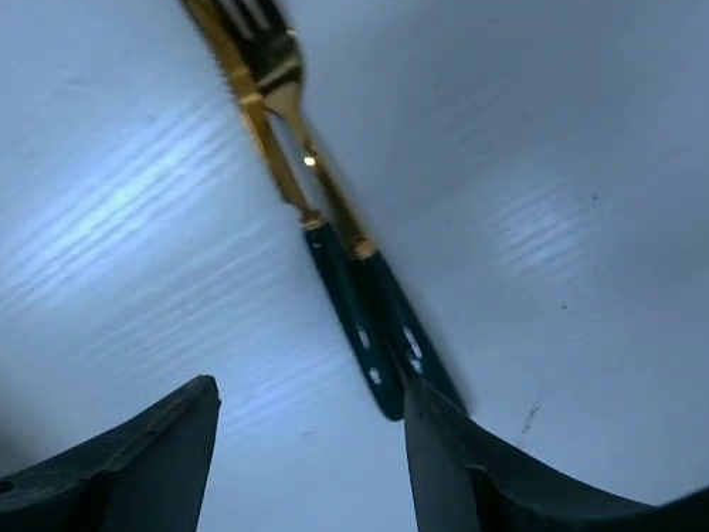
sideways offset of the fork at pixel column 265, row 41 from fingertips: Left 1.4cm
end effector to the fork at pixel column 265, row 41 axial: 8.6cm
